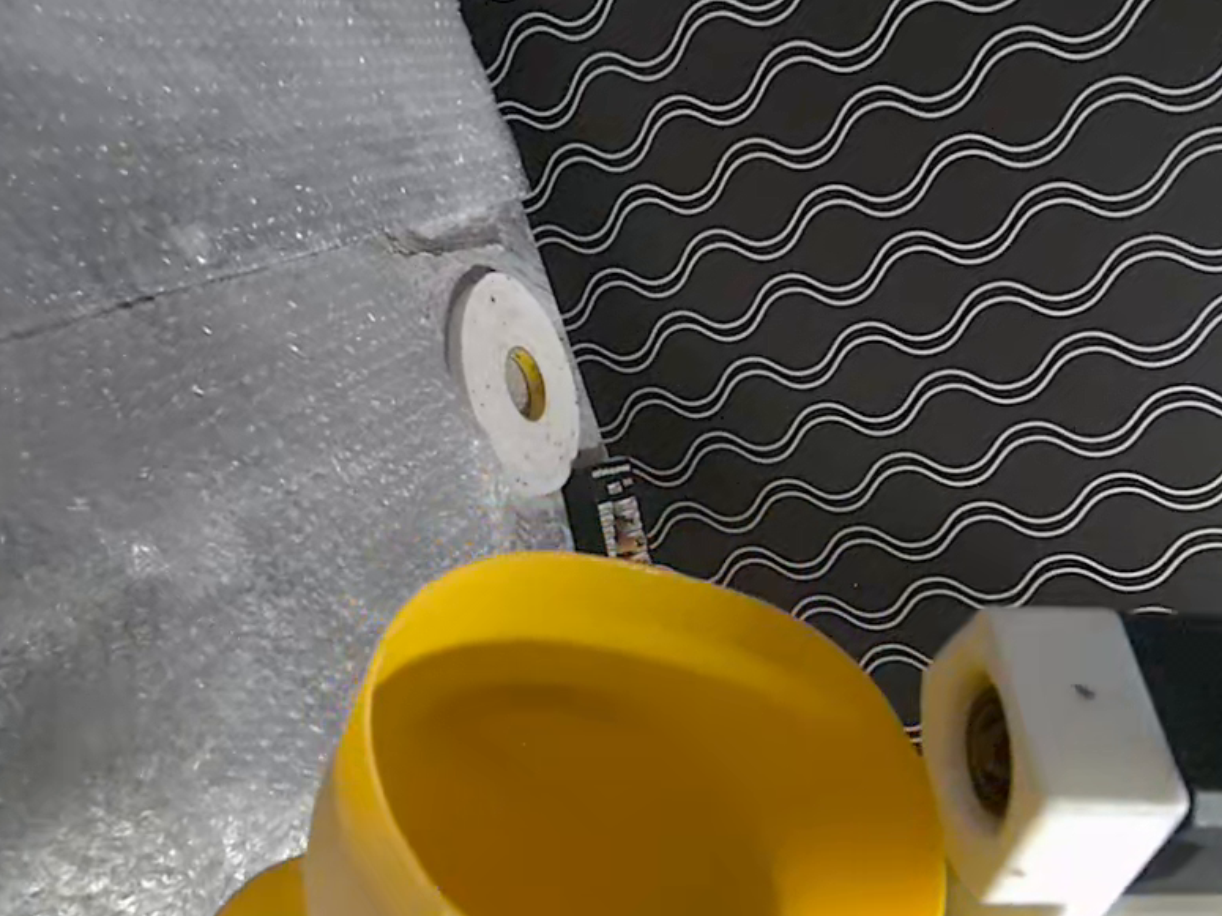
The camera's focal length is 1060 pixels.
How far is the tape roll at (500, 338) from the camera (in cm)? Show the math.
Actual size: about 12.6 cm
Edges: (471, 272), (565, 481)
Size in pixels = sqrt((565 - 471)^2 + (481 - 272)^2) = 229 px
Depth = focal length * actual size / size in pixels = 1060 * 12.6 / 229 = 58.3 cm
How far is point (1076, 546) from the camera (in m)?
0.657
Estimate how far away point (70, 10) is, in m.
0.395
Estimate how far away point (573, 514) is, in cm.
65.2
